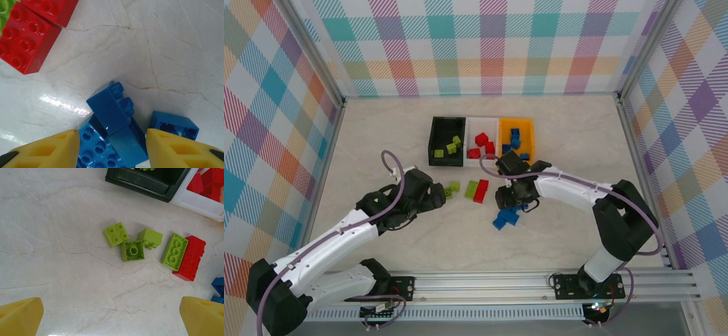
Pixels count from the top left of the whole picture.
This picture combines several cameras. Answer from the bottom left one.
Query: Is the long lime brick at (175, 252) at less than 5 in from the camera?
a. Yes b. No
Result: b
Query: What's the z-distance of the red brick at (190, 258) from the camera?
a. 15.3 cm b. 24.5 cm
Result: b
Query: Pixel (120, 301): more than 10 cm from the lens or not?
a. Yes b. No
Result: a
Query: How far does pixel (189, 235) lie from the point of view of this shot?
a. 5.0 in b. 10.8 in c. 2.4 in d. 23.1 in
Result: b
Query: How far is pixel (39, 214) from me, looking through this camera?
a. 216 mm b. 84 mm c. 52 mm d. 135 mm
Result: a
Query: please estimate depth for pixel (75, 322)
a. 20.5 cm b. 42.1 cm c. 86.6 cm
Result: a
